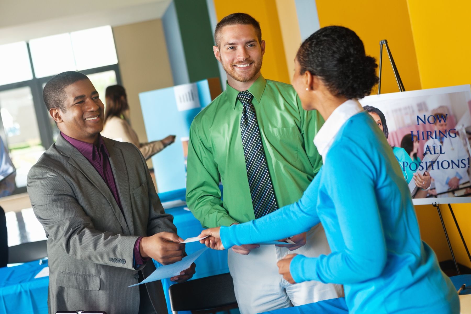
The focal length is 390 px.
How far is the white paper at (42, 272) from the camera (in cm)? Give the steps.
Opposite edges: (34, 276), (49, 274)
Actual span: about 9.6 cm
Apparent span = sqrt((49 - 34)^2 + (276 - 274)^2) = 15 px
Distance from the camera = focal length * actual span / apparent span = 390 * 9.6 / 15 = 249.6 cm
